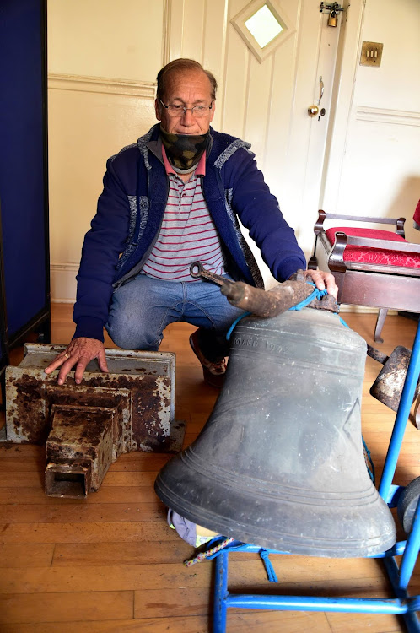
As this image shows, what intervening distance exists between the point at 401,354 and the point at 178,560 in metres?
0.67

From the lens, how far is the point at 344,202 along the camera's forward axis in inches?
126

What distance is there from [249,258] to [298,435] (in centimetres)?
101

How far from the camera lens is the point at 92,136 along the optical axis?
2904mm

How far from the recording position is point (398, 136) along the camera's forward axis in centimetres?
312

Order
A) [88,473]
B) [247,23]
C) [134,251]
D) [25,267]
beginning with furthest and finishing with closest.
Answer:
[247,23] → [25,267] → [134,251] → [88,473]

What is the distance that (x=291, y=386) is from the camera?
2.46 ft

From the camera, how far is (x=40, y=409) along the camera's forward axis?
57.7 inches

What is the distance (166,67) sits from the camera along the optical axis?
151cm

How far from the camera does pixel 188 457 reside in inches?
30.8

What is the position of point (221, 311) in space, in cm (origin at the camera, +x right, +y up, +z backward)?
(4, 2, -176)

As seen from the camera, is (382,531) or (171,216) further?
(171,216)

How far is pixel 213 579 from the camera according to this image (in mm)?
1104

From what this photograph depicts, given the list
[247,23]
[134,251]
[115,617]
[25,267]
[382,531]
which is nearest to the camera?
[382,531]

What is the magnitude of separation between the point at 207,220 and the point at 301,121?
174cm

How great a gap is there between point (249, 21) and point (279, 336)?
9.05 feet

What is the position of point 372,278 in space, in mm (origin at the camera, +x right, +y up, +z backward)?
(576, 133, -1844)

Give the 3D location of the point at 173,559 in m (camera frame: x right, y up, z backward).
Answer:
(-0.08, -0.54, -1.15)

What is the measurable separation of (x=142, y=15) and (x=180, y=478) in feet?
8.99

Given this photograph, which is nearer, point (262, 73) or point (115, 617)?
point (115, 617)

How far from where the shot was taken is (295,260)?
1377 millimetres

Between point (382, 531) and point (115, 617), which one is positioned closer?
point (382, 531)

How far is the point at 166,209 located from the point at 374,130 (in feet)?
6.51
